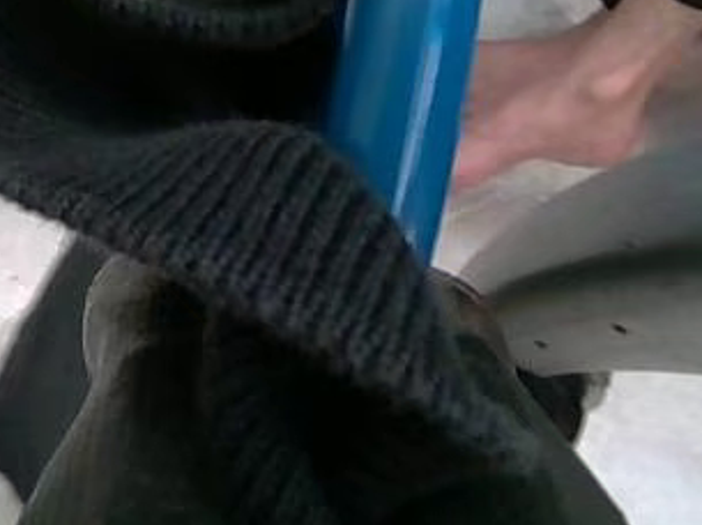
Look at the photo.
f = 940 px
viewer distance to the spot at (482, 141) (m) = 0.839
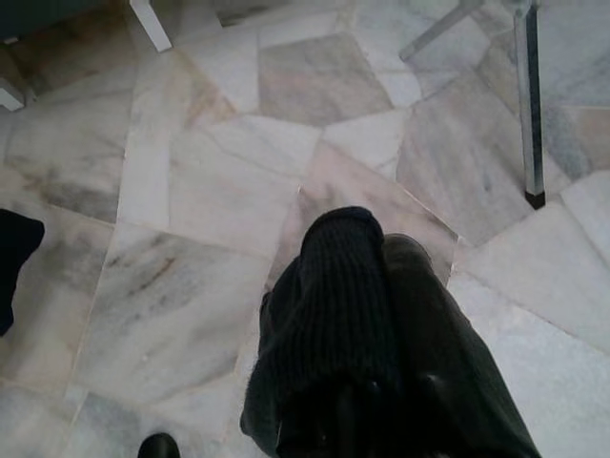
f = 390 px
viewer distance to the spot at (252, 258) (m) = 0.729
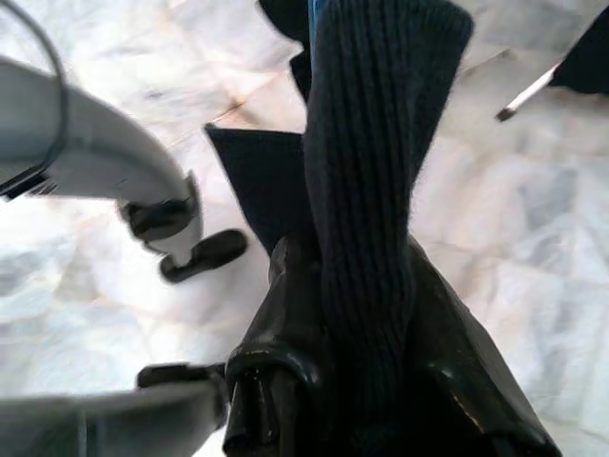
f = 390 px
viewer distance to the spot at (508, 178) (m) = 0.876
